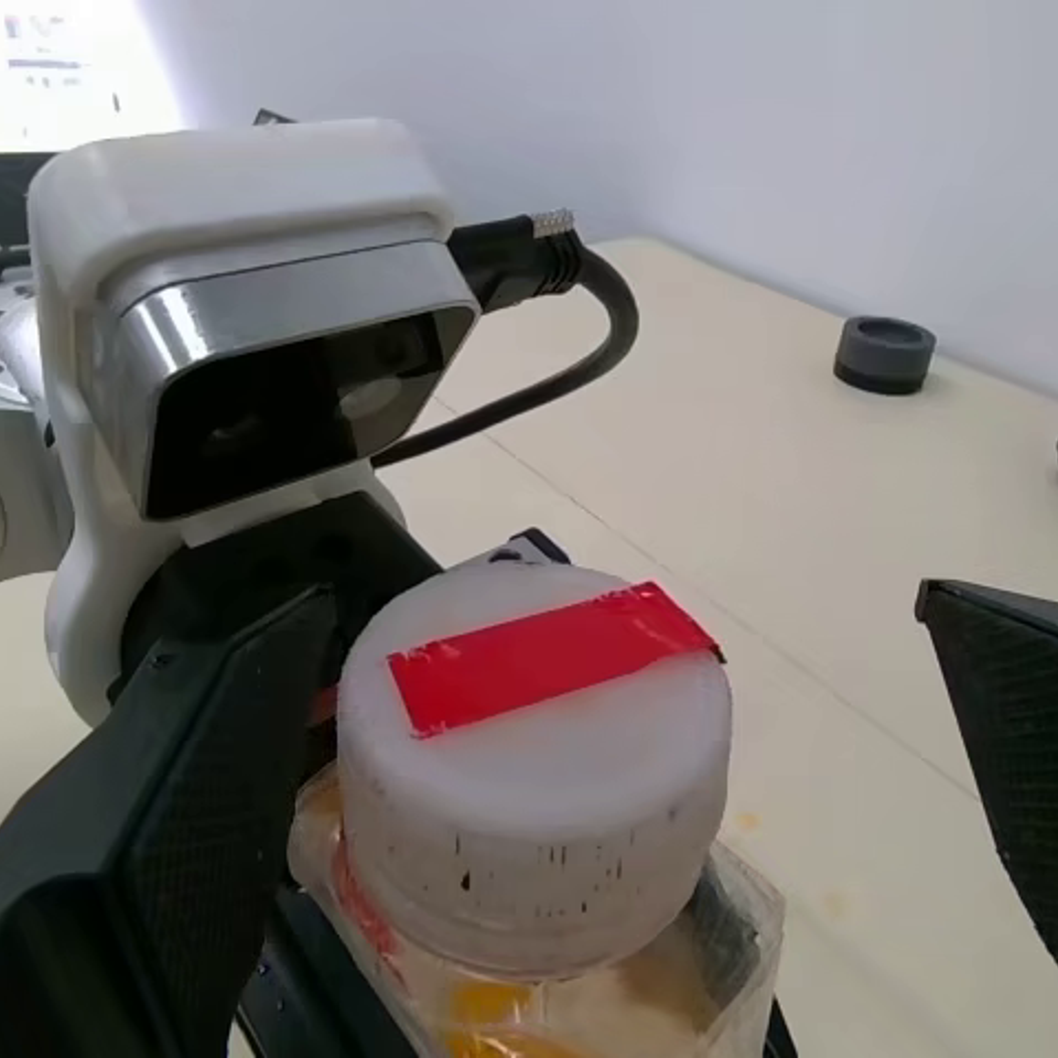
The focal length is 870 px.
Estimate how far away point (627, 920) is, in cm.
8.5
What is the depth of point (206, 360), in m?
0.088
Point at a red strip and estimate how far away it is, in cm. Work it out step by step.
Position in the image: (470, 677)
Edges: (403, 697), (687, 614)
Size in pixels = sqrt((687 - 403)^2 + (697 - 614)^2) = 296 px
Physical size: about 3.3 cm
Distance = focal length * physical size / size in pixels = 870 * 3.3 / 296 = 9.7 cm
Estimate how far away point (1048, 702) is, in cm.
7.8
